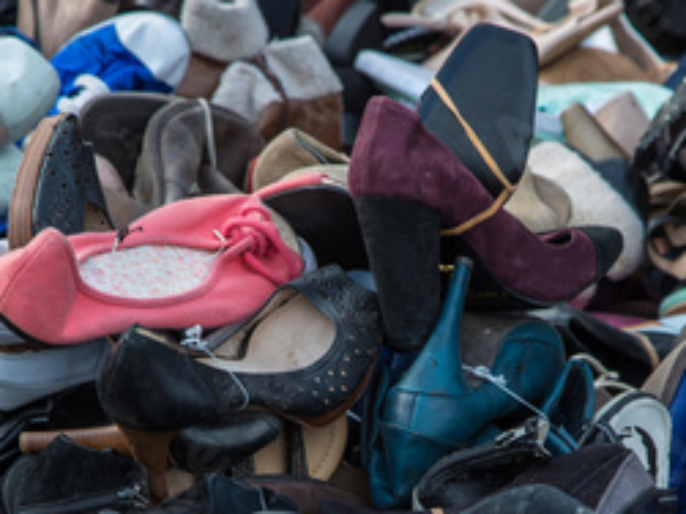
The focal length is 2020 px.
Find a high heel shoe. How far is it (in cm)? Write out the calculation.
Location: (252, 362)
Edge pixels: (102, 400), (378, 329)
Size in the image = √((378 − 102)² + (400 − 329)²) = 285 px
Physical size ≈ 19.3 cm
Distance = focal length × physical size / size in the image = 2020 × 19.3 / 285 = 136.8 cm
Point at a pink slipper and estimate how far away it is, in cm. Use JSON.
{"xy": [146, 272], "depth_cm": 141.3}
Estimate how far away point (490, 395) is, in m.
1.380
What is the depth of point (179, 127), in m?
1.646
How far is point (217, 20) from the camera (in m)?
1.804
